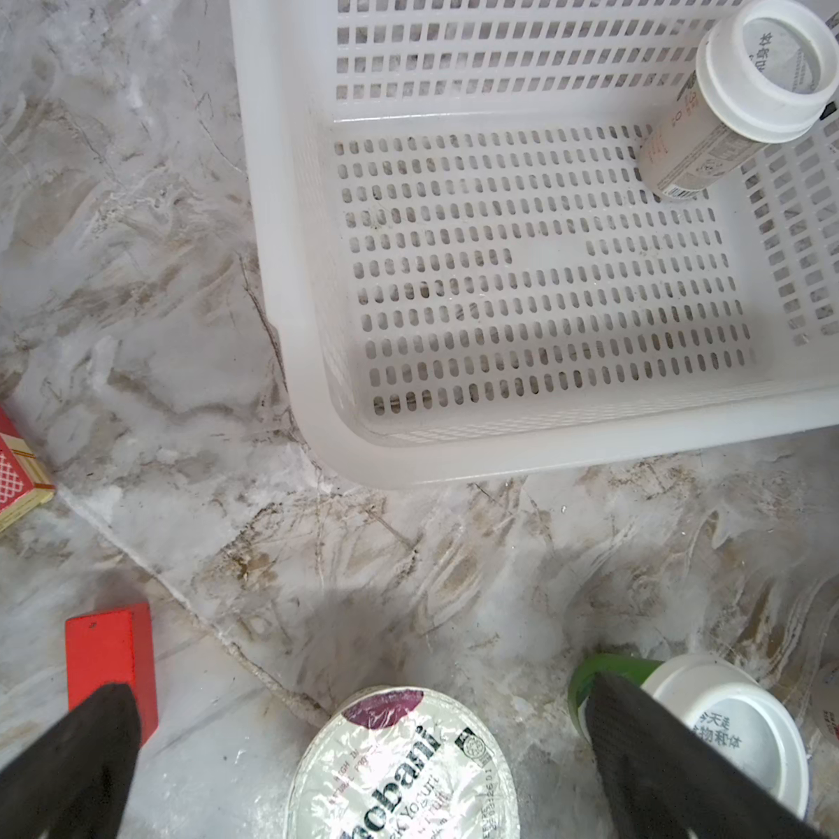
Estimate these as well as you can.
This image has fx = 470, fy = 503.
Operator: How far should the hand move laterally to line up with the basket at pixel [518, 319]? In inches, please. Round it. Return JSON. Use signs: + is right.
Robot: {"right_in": 4}
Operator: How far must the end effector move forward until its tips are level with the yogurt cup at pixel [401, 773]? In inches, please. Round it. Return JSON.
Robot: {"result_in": 2}
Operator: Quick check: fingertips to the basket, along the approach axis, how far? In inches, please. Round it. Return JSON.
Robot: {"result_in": 9}
